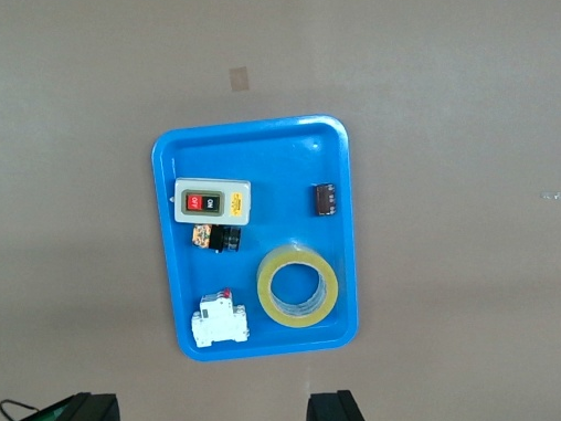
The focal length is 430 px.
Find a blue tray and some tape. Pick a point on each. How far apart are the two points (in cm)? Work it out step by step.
Blue tray: pixel (285, 155), depth ≈ 59.8 cm
Tape: pixel (307, 314), depth ≈ 60.5 cm
Difference across the image ≈ 22.5 cm
Depth difference = 60.5 − 59.8 = 0.7 cm
Straight-line distance = √(difference across the image² + depth difference²) = √(22.5² + 0.7²) = 22.5 cm
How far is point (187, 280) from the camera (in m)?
0.623
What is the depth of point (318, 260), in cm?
58.8
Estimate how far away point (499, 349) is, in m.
0.664
